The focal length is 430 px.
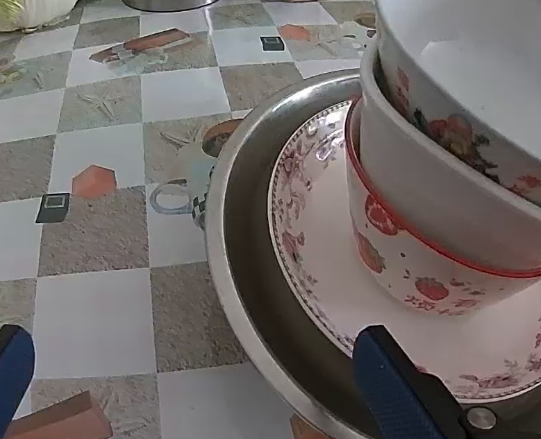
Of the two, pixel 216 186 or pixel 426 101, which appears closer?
pixel 426 101

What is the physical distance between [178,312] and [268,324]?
74 mm

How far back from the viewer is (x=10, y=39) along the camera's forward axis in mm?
367

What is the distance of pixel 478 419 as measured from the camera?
0.075m

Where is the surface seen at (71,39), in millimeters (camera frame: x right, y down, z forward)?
(-192, -182, 365)

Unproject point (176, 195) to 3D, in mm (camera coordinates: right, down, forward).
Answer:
(-59, -15, 260)

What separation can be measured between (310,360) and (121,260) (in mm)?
129

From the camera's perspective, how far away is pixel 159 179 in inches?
10.47

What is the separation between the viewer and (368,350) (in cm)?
10.8

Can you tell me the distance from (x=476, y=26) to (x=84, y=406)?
0.250 metres

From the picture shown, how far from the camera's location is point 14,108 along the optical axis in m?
0.299

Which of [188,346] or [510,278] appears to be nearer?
[510,278]

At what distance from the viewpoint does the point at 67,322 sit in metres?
0.203

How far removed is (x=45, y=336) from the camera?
0.197 metres

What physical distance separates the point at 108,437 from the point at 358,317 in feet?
0.420

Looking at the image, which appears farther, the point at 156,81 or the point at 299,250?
the point at 156,81

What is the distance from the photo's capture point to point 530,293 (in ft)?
0.637

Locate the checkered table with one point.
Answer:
(116, 290)
